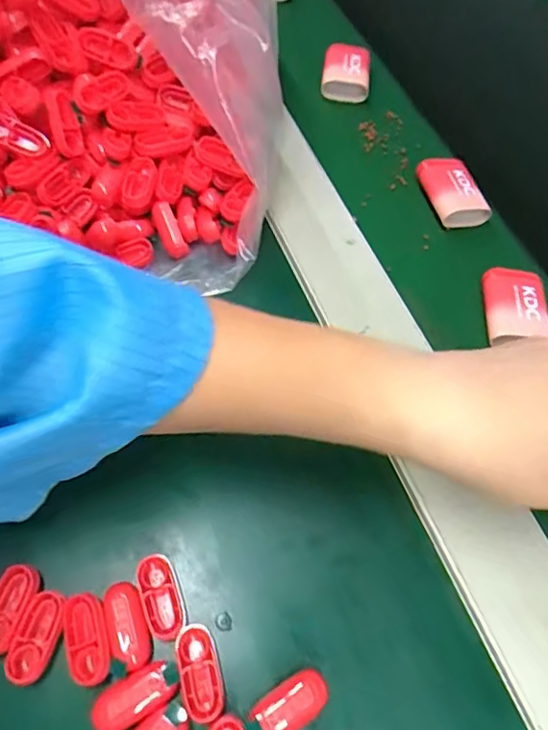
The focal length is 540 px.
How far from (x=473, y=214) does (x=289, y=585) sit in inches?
10.03

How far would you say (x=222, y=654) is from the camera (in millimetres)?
228

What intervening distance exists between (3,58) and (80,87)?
0.04 meters

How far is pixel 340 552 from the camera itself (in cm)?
24.9

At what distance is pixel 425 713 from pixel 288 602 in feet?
0.23

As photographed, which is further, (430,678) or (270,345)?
(430,678)

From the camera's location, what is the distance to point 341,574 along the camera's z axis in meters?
0.24

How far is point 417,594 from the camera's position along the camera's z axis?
0.24 m

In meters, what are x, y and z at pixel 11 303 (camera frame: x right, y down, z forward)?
(-0.078, -0.018, 0.160)

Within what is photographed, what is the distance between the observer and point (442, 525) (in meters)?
0.25

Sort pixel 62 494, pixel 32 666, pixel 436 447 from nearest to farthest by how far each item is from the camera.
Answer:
pixel 436 447
pixel 32 666
pixel 62 494

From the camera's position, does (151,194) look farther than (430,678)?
Yes

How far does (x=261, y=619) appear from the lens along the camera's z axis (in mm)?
236

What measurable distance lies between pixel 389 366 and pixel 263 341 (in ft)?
0.16

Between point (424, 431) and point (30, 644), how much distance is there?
17.9cm

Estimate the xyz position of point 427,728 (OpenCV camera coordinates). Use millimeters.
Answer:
(62, 146, 217)

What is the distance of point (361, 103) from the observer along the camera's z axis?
1.338 ft

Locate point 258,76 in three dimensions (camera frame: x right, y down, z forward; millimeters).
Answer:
(-8, -155, 289)

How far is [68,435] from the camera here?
18.2cm

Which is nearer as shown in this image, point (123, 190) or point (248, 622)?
point (248, 622)

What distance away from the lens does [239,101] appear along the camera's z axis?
0.951 feet

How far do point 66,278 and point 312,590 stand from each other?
169 mm

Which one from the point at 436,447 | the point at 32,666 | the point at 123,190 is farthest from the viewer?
the point at 123,190
